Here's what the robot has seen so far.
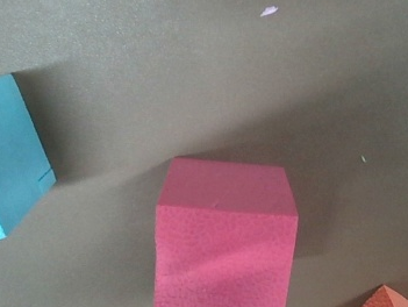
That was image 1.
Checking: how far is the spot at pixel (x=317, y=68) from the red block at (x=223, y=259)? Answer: 105 mm
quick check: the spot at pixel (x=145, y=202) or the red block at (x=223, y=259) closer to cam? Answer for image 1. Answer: the red block at (x=223, y=259)
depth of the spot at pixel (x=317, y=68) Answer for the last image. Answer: 222 mm
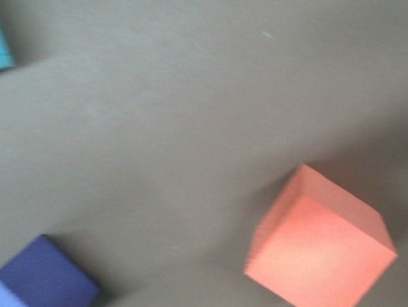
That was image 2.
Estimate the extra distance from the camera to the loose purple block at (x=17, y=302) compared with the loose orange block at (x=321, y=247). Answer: 45 mm
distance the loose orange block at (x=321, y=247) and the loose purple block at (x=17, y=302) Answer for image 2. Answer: 187 mm
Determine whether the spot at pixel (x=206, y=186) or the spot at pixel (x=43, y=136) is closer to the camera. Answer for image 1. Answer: the spot at pixel (x=206, y=186)
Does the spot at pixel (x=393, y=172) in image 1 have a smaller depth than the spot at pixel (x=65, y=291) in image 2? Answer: yes
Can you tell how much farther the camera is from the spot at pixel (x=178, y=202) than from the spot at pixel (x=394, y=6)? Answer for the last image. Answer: 57 mm
